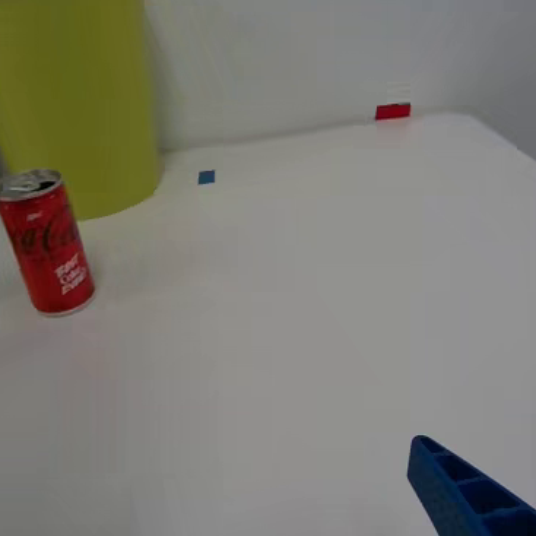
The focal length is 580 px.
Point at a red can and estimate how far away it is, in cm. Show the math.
Position in the image: (43, 240)
Edges: (21, 172), (71, 311)
Span in the image = sqrt((71 - 21)^2 + (311 - 172)^2) = 148 px
Physical span ≈ 11.3 cm
Depth = focal length * physical span / span in the image = 580 * 11.3 / 148 = 44.3 cm
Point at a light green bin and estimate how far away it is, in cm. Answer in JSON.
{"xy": [56, 79], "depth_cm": 51.4}
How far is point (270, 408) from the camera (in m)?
0.341
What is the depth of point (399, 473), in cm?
29.0
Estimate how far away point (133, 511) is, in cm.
29.5
